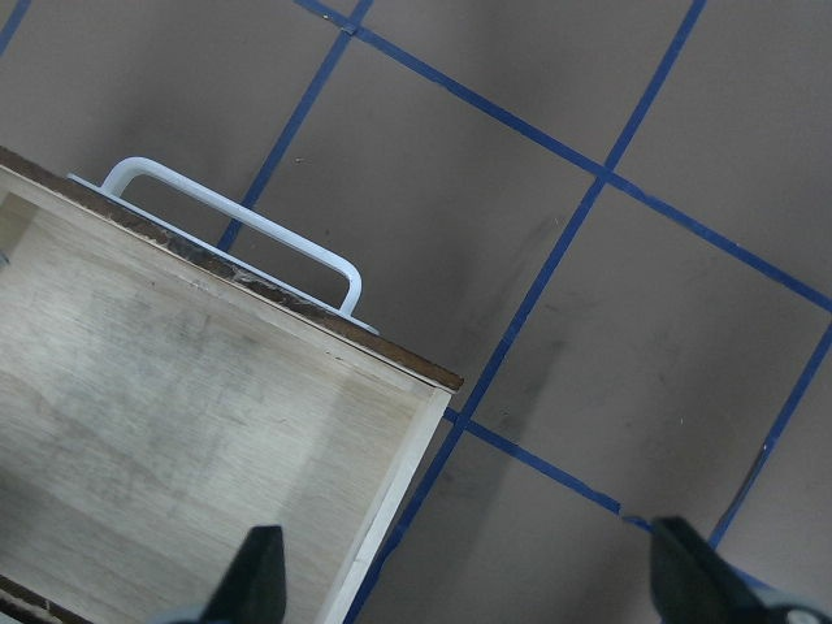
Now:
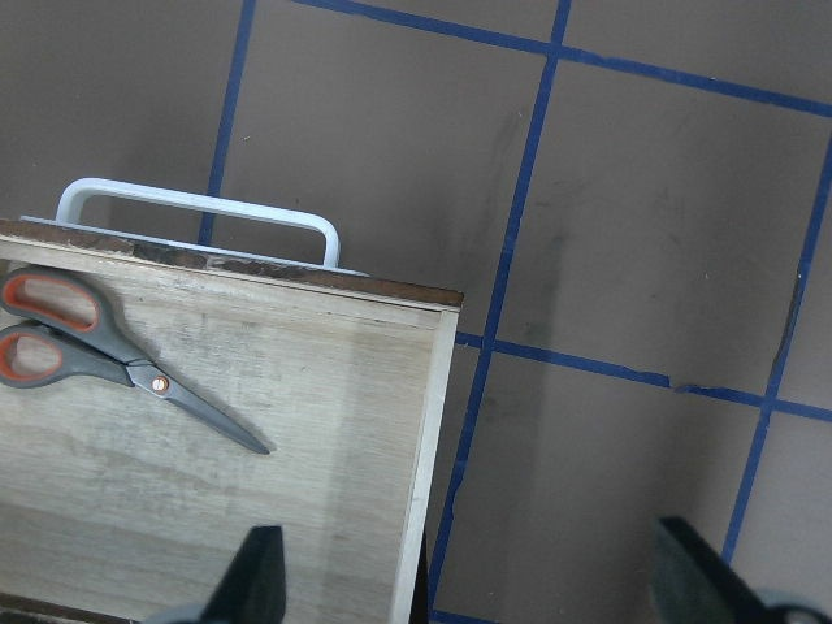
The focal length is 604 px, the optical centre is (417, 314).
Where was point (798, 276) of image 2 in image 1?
[763, 447]
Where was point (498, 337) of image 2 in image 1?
[473, 418]
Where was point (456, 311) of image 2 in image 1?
[451, 393]
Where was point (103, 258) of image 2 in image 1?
[135, 238]
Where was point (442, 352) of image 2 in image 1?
[426, 428]
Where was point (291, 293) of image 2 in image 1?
[302, 326]
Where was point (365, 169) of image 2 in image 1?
[399, 224]
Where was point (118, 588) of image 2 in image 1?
[35, 558]
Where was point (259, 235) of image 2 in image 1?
[280, 253]
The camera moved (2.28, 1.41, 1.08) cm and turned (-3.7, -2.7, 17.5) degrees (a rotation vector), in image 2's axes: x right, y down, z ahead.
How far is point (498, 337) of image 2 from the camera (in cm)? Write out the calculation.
Same point in image 1: (473, 418)
Lens distortion: small
Corrected for the turn = (473, 418) rotated by (3.7, 2.7, -17.5) degrees = (524, 354)
Shift in x = 524 - 498 = 26 px
Pixels from centre = 524 - 417 = 107 px
Depth = (focal length · move right - pixels from centre · move ahead) / shift = (604 · 2.28 - 107 · 1.08) / 26 = (1377.12 - 115.56) / 26 = 1261.56 / 26 = 48.5 cm
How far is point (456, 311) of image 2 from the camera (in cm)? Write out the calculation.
Same point in image 1: (451, 393)
Lens distortion: small
Corrected for the turn = (451, 393) rotated by (3.7, 2.7, -17.5) degrees = (495, 336)
Shift in x = 495 - 456 = 39 px
Pixels from centre = 495 - 417 = 78 px
Depth = (focal length · move right - pixels from centre · move ahead) / shift = (604 · 2.28 - 78 · 1.08) / 39 = (1377.12 - 84.24) / 39 = 1292.88 / 39 = 33.2 cm
